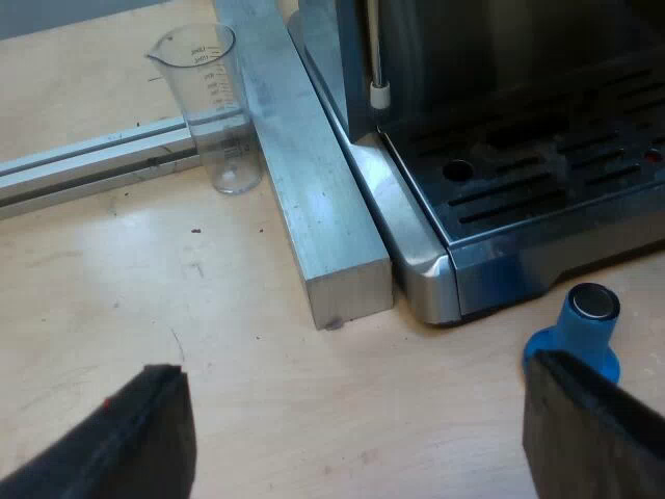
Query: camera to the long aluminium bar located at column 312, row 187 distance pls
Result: 40.1 centimeters
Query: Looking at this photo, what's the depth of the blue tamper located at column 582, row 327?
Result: 30.5 centimeters
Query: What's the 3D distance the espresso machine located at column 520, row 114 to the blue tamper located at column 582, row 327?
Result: 17.1 centimeters
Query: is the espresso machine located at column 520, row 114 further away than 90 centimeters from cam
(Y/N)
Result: N
